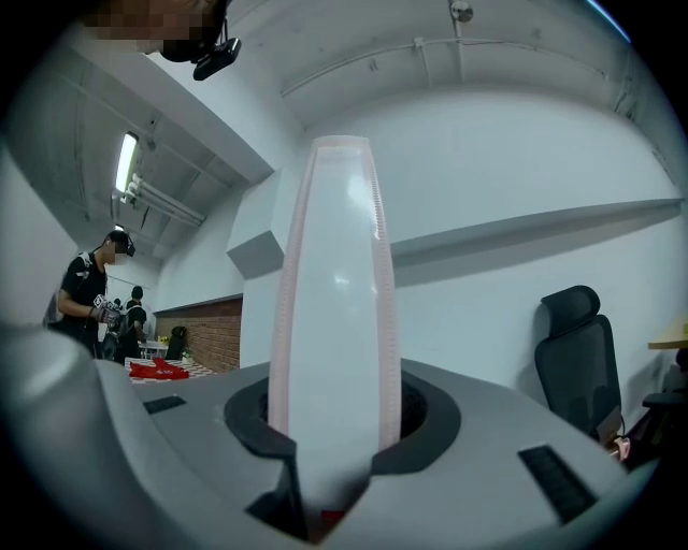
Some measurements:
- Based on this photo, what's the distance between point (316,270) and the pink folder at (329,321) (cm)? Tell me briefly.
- roughly 2.1 cm
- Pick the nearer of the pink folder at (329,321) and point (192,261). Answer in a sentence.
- That would be the pink folder at (329,321).
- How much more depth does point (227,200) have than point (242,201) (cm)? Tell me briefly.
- by 85.4 cm
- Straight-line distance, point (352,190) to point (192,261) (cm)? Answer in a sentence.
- They're about 277.3 cm apart.
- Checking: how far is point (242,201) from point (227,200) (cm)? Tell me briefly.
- Close to 132.1 cm.
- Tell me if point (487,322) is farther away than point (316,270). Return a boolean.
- True
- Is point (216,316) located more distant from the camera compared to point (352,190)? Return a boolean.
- True
